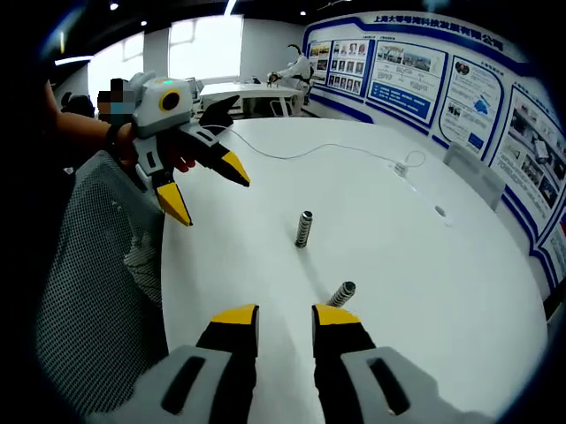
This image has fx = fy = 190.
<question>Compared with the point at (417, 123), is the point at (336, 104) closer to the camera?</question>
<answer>no</answer>
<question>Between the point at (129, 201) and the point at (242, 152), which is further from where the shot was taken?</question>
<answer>The point at (242, 152) sits farther back.</answer>
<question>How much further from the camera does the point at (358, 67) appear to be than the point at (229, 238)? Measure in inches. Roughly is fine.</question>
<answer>It's 72 inches farther away.</answer>
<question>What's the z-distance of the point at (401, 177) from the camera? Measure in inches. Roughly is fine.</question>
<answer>Looks like 18 inches.</answer>
